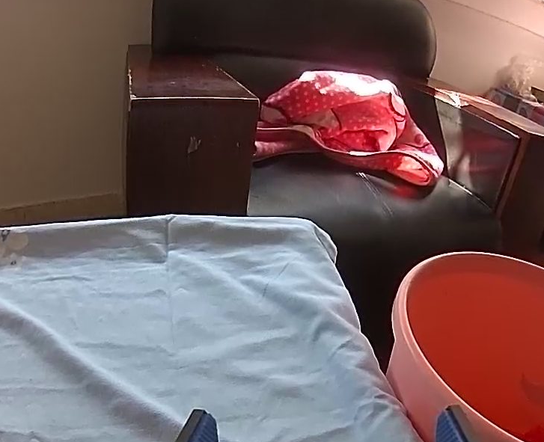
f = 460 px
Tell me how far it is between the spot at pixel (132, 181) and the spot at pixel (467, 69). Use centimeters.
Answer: About 147.8cm, straight-line.
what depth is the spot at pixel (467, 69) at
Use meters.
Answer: Close to 1.632m.
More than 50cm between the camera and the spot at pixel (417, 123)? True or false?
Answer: true
